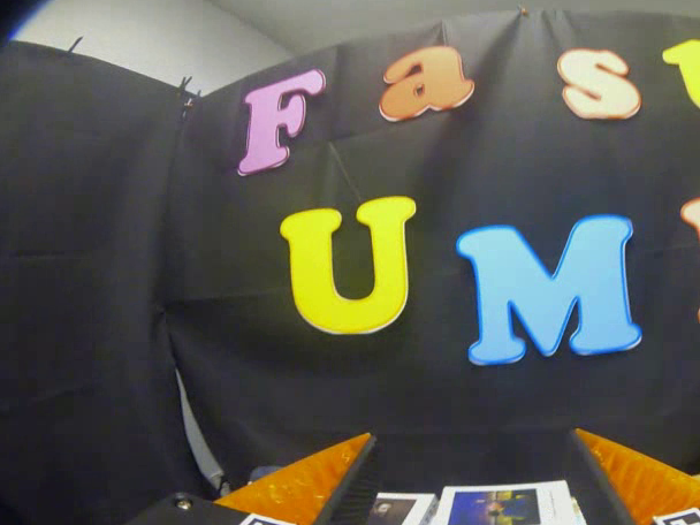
Question: Which of these is closer to the viewer: point (509, 244) or point (225, 316)?
Answer: point (509, 244)

Question: Which of these is closer to the viewer: point (253, 386) or point (390, 466)?
Answer: point (390, 466)

Question: Which of these is closer to the viewer: point (603, 36) or point (668, 76)?
Answer: point (668, 76)

Question: Say the depth of point (280, 427). (Unit: cm) Leave out the unit.
Answer: 93.1

